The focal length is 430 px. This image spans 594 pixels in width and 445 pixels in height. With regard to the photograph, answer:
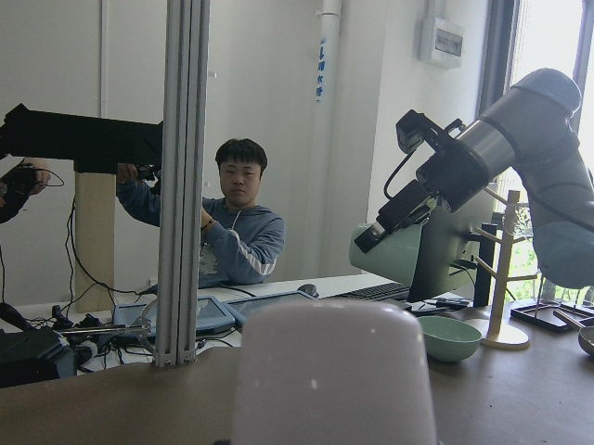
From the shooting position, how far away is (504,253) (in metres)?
0.97

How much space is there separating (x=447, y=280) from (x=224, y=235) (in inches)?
28.04

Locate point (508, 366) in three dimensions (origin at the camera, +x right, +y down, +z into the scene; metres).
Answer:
(0.414, 0.279, 0.848)

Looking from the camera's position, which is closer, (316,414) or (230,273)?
(316,414)

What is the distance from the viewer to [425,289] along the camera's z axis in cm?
114.8

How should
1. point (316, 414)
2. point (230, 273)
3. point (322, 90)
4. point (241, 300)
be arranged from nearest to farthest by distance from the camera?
point (316, 414) → point (241, 300) → point (230, 273) → point (322, 90)

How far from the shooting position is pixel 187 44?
0.66m

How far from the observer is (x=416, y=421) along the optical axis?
120mm

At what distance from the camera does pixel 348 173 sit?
8.697 feet

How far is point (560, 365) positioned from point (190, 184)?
806mm

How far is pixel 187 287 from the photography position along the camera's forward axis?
732mm

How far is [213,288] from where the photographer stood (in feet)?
4.94

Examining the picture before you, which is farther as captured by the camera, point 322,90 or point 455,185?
point 322,90

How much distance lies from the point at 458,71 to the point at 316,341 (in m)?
3.09

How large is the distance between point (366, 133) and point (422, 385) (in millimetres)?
2512

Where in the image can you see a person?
[236,222]

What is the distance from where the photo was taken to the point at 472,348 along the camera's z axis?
0.82m

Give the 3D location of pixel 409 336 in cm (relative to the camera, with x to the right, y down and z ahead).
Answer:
(3.3, 3.3, 12.6)
